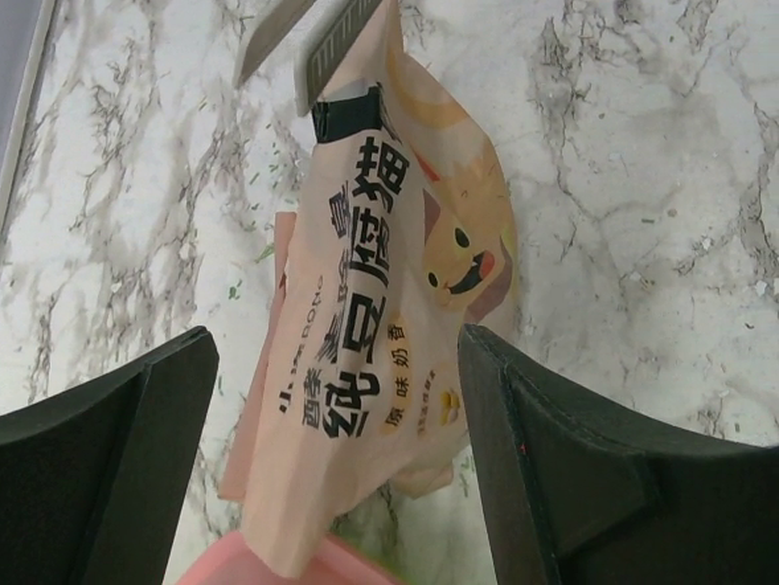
forward fingertip travel left to the clip seen at column 343, row 23 (cm): 7.9
the bag seen at column 381, row 309 lateral offset from jaws (cm; count right as positive): +1.6
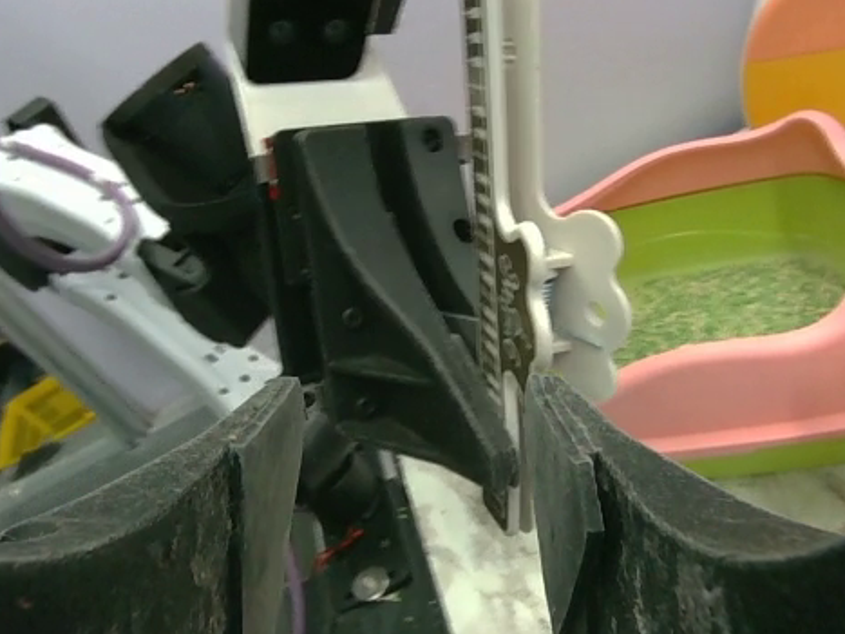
forward fingertip travel left to the clip seen at column 502, row 225 (cm): 3.4
the clip seen at column 502, row 225 lateral offset from jaws (cm; use signs: + is right): +2.0
